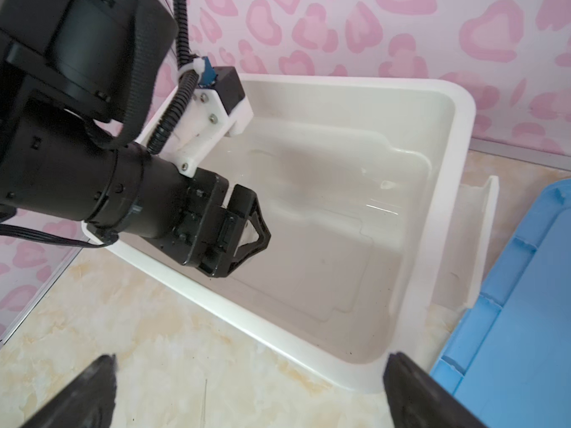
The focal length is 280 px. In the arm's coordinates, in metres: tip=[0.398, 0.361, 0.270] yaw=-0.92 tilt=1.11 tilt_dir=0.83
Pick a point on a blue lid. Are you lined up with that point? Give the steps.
Blue lid: at (547, 360)
Where the gripper would land if lowered vertically: (331, 402)
Error right in the picture ≈ 0.194 m
Error up in the picture ≈ 0.023 m
Picture right, in the arm's axes = (cos(yaw), sin(yaw)) = (cos(-0.92), sin(-0.92)) = (0.606, -0.796)
Picture up, in the arm's axes = (-sin(yaw), cos(yaw)) = (0.796, 0.606)
Move = error right · picture right + error up · picture up = 0.194 · (0.606, -0.796) + 0.023 · (0.796, 0.606) = (0.136, -0.140) m
New position = tip + move = (0.398, 0.361) + (0.136, -0.140) = (0.534, 0.221) m
Length of the move = √(0.136² + (-0.140)²) = 0.195 m
Lined up (within 0.02 m)? 0.195 ≥ 0.02, so no
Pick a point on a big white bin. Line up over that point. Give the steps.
Big white bin: at (348, 154)
Where the gripper would land if lowered vertically: (331, 402)
Error right in the picture ≈ 0.069 m
Error up in the picture ≈ 0.224 m
Picture right, in the arm's axes = (cos(yaw), sin(yaw)) = (cos(-0.92), sin(-0.92)) = (0.606, -0.796)
Picture up, in the arm's axes = (-sin(yaw), cos(yaw)) = (0.796, 0.606)
Move = error right · picture right + error up · picture up = 0.069 · (0.606, -0.796) + 0.224 · (0.796, 0.606) = (0.220, 0.081) m
New position = tip + move = (0.398, 0.361) + (0.220, 0.081) = (0.618, 0.442) m
Length of the move = √(0.220² + 0.081²) = 0.234 m
Lined up already (within 0.02 m)? 0.234 ≥ 0.02, so no
